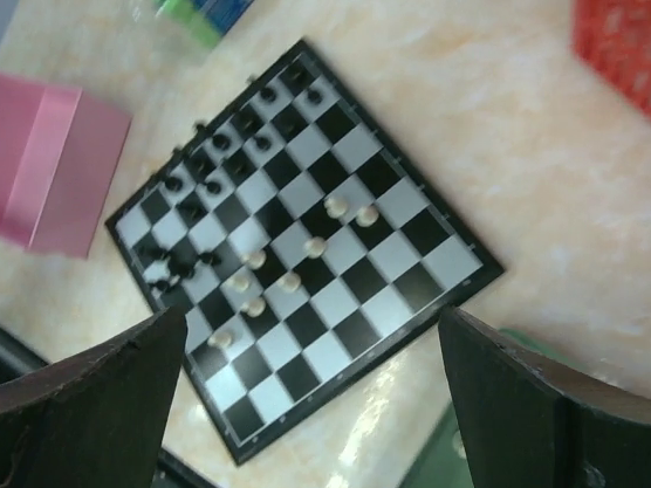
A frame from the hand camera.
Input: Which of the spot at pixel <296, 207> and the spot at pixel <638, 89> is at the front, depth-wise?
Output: spot at pixel <638, 89>
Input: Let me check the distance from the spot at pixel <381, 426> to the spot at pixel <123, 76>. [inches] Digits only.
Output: 18.3
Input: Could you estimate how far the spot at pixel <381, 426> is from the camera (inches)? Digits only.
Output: 14.7
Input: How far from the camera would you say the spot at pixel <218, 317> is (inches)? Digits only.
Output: 16.5
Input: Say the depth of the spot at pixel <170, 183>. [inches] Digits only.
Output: 17.8
